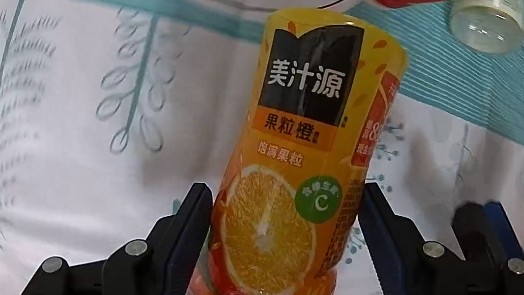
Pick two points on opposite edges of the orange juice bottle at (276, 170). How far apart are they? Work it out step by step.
Physical span ≈ 4.6 cm
Edge pixels: (231, 156), (360, 197)
Apparent span = √((360 − 231)² + (197 − 156)²) = 135 px
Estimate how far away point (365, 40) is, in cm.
8.8
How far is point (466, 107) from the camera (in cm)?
22.9
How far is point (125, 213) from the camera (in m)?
0.132
